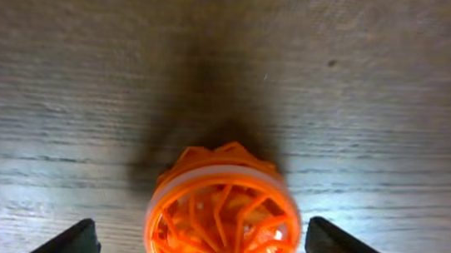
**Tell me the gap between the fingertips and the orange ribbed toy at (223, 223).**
about 1.7 cm

